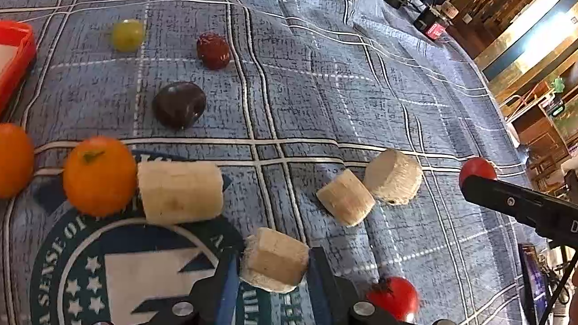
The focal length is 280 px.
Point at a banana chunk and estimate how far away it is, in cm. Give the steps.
Pixel: (178, 192)
Opposite edges: (179, 161), (182, 222)
Size in pixels = √((182 − 179)² + (222 − 161)²) = 61 px
Actual size ≈ 2.6 cm
Distance = focal length × actual size ÷ size in pixels = 280 × 2.6 ÷ 61 = 11.9 cm
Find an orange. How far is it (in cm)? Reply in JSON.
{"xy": [100, 169], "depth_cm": 9.8}
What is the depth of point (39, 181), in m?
0.105
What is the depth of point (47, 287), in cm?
8.9
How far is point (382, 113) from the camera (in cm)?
23.2
